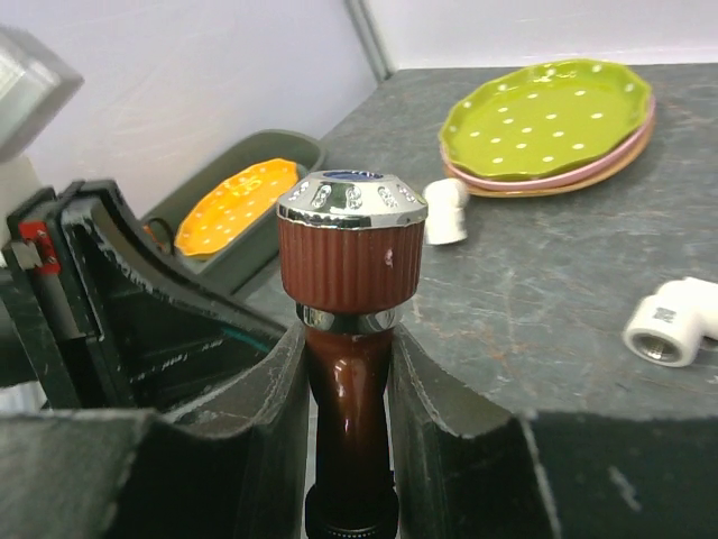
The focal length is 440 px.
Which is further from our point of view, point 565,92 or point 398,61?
point 398,61

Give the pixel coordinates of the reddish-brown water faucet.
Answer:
(352, 253)

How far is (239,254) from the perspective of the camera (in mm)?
504

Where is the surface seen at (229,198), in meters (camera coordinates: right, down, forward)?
(-0.190, -0.107, 0.652)

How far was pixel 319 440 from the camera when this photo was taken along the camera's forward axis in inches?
4.58

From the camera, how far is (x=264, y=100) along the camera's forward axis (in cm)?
73.0

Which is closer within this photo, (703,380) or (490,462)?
(490,462)

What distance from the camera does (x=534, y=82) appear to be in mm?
491

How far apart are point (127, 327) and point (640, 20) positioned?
0.608m

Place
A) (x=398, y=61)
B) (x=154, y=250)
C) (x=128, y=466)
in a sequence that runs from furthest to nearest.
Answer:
(x=398, y=61) → (x=154, y=250) → (x=128, y=466)

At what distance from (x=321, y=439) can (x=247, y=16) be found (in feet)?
2.374

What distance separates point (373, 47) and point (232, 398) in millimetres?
841

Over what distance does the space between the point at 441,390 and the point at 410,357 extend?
0.81 inches

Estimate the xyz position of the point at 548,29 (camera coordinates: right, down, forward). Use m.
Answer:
(0.252, -0.318, 0.574)

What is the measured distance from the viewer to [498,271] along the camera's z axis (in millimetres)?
387

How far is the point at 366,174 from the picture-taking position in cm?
11.4

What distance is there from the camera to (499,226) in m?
0.423

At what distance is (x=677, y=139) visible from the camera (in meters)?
0.402
